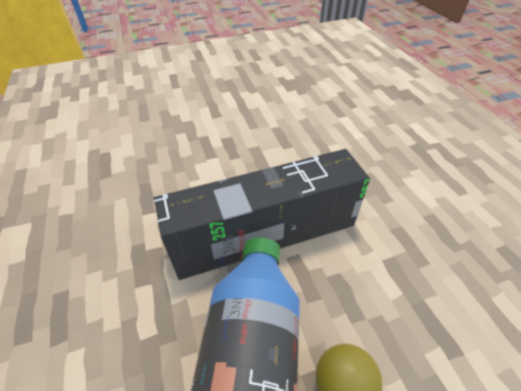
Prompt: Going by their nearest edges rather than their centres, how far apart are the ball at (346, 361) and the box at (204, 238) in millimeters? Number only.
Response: 99

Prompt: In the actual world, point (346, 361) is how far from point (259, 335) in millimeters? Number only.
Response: 59

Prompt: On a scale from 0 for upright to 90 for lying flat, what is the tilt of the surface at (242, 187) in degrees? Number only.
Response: 90

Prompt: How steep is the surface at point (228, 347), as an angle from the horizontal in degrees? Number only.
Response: 18

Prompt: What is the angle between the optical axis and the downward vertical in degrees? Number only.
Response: 42

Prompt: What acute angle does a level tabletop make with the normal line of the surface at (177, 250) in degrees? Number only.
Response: 0

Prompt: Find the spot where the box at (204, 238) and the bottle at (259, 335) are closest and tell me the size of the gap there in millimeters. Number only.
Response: 6

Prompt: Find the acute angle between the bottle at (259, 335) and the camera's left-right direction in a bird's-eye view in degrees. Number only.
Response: 84

